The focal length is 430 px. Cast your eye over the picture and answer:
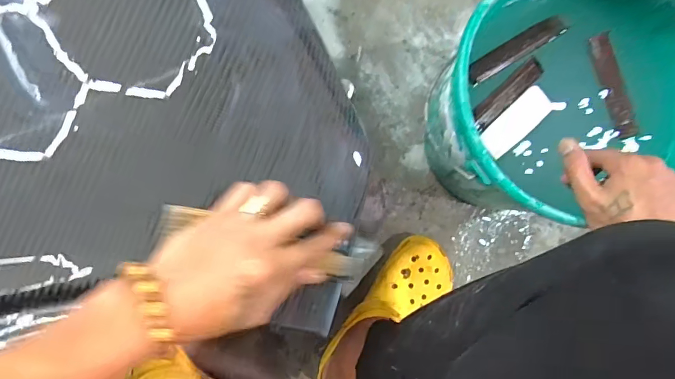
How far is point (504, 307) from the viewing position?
288 millimetres

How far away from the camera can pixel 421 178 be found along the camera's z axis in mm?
666

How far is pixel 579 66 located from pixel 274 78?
0.364 metres

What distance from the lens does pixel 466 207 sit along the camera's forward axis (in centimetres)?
65.4

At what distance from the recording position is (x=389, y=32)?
2.206ft

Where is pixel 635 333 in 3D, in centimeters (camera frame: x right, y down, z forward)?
(17.3, 8.4, 24.6)

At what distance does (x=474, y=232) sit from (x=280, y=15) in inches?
17.43

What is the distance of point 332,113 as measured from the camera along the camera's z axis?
1.248ft

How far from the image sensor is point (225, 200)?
32.2cm

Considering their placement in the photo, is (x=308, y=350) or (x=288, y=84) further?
(x=308, y=350)

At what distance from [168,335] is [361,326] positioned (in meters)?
0.318

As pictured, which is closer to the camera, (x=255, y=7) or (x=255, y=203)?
(x=255, y=203)

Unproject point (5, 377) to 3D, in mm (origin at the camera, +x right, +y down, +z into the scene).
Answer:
(-184, 104, 238)

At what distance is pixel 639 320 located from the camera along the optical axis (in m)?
0.244

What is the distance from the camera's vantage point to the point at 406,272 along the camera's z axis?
23.62 inches

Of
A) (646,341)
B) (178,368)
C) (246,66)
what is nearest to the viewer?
(646,341)

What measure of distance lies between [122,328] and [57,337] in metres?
0.035

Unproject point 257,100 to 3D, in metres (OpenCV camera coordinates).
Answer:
(-0.068, -0.076, 0.368)

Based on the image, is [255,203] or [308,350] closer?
[255,203]

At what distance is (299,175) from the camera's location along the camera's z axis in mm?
372

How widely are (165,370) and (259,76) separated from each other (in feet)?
1.330

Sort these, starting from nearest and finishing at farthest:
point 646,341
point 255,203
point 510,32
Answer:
point 646,341, point 255,203, point 510,32

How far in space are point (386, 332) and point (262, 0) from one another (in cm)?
35.8
